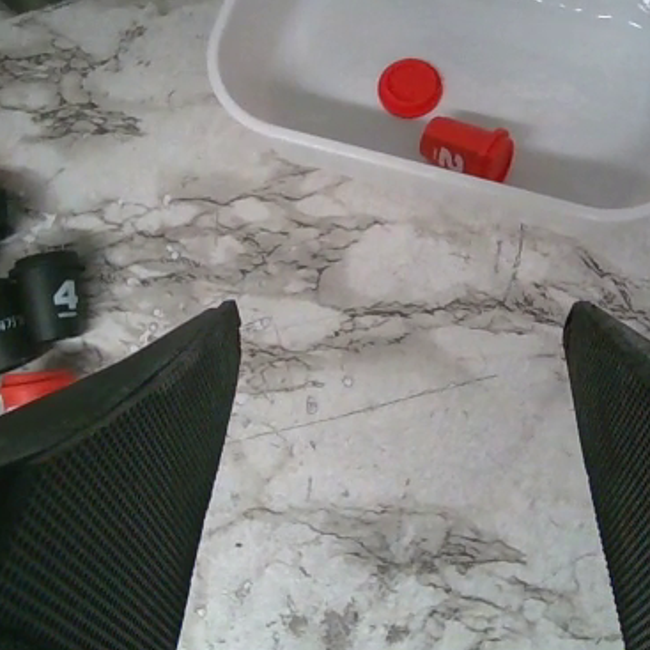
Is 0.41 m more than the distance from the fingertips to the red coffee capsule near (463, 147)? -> Yes
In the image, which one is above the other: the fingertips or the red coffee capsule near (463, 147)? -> The red coffee capsule near (463, 147)
